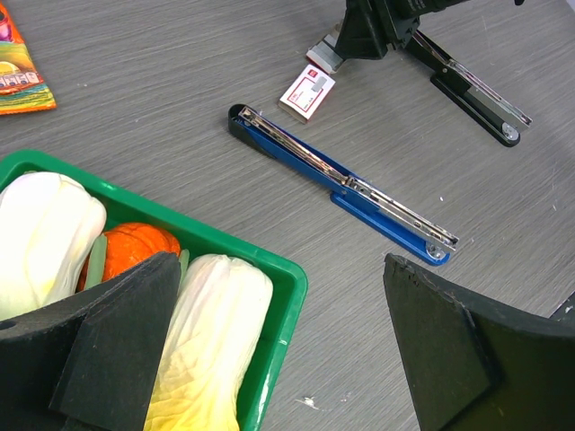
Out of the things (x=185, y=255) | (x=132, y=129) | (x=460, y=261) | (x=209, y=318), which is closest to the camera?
(x=209, y=318)

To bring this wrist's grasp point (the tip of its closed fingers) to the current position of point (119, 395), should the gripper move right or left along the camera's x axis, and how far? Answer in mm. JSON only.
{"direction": "left", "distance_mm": 43}

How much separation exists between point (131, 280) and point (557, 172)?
0.597 metres

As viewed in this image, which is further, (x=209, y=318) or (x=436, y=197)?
(x=436, y=197)

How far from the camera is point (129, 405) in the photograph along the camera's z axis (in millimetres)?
102

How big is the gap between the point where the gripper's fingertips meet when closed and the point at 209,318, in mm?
120

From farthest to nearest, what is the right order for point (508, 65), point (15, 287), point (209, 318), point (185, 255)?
point (508, 65), point (185, 255), point (209, 318), point (15, 287)

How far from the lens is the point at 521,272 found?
0.432 meters

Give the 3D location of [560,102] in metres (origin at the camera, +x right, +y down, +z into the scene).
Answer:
(0.432, -0.182, 0.554)

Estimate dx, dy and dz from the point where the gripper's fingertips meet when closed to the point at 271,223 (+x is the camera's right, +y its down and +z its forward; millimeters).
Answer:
(-14, -12, 210)

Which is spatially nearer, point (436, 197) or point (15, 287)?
point (15, 287)

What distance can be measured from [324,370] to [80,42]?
409mm

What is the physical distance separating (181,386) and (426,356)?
0.562ft

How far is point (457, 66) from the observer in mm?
467

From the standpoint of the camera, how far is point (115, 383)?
9.4 cm

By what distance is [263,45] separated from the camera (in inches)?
16.63

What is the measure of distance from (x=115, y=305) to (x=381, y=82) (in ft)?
1.473

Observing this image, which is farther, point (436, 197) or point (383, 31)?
point (436, 197)

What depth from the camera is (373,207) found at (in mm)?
375

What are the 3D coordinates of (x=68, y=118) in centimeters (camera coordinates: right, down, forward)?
(-20.9, -9.4, 33.2)

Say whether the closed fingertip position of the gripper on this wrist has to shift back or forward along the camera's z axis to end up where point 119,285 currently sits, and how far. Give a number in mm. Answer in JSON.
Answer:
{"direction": "back", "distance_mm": 46}

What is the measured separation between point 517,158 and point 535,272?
161 mm

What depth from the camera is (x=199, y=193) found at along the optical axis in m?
0.347

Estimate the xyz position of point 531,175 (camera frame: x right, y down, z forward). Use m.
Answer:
(0.340, -0.059, 0.488)

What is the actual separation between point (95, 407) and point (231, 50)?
1.320 ft

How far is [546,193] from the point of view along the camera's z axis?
486mm

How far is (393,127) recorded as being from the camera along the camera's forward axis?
1.451 feet
